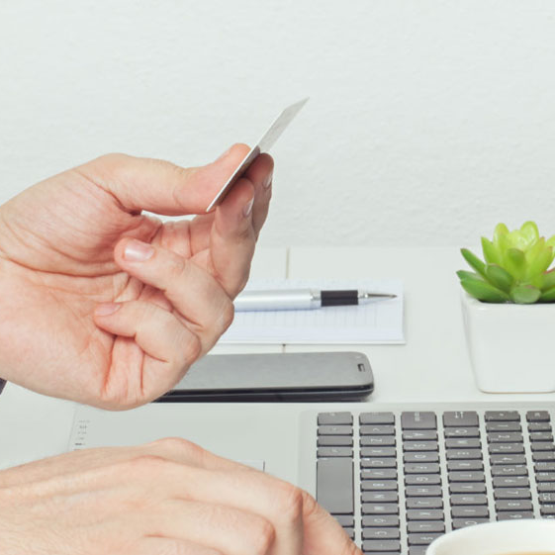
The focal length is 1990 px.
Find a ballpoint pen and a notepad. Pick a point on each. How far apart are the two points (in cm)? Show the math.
Ballpoint pen: at (304, 298), depth ≈ 108.4 cm
Notepad: at (324, 319), depth ≈ 108.0 cm
Offset across the image ≈ 1.6 cm
Depth offset = 108.4 − 108.0 = 0.4 cm
Total distance = √(offset across the image² + depth offset²) = √(1.6² + 0.4²) = 1.6 cm
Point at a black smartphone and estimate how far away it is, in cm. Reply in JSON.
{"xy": [275, 379], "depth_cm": 98.7}
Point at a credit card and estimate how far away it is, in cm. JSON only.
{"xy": [260, 148], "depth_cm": 80.8}
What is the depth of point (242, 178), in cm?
87.4
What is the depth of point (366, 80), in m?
1.231
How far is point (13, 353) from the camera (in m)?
0.897
